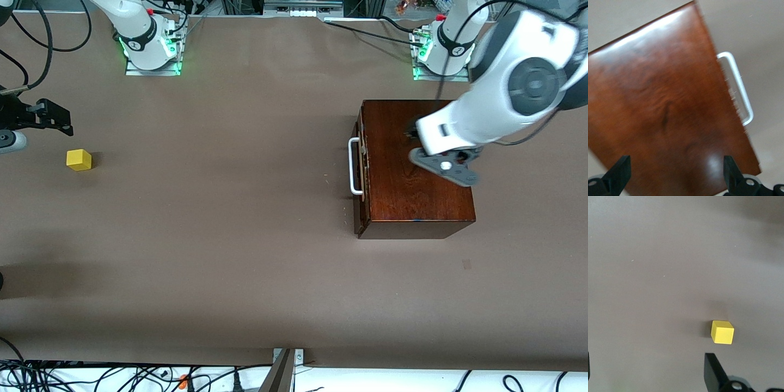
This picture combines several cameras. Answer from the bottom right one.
Relative to the jaws, the side-to-side position of the yellow block seen at (723, 332) is 19 cm to the right.
Along the tool axis, the yellow block seen at (723, 332) sits beyond the tool tip by 37 cm.
